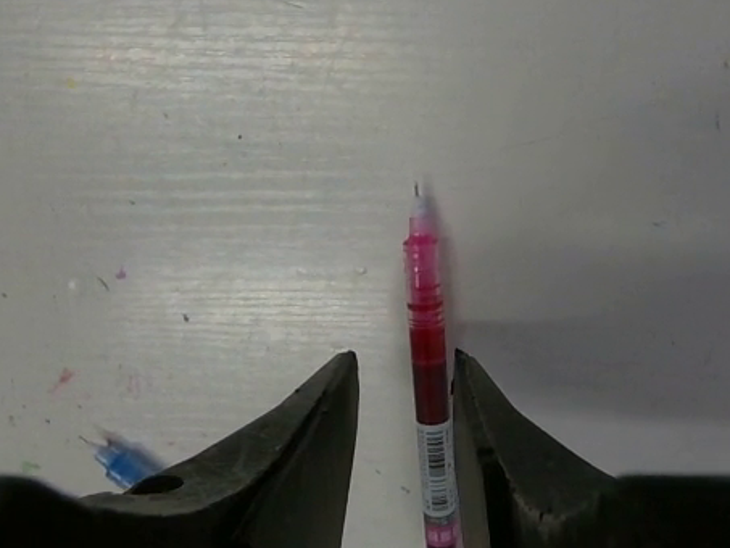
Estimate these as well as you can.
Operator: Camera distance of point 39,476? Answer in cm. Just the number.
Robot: 21.9
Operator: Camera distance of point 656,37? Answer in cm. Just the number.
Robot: 14.4
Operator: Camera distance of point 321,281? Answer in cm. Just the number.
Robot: 17.9
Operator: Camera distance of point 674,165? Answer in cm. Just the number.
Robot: 15.0
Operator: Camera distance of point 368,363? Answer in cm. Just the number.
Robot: 18.2
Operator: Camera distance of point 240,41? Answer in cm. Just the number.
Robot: 16.7
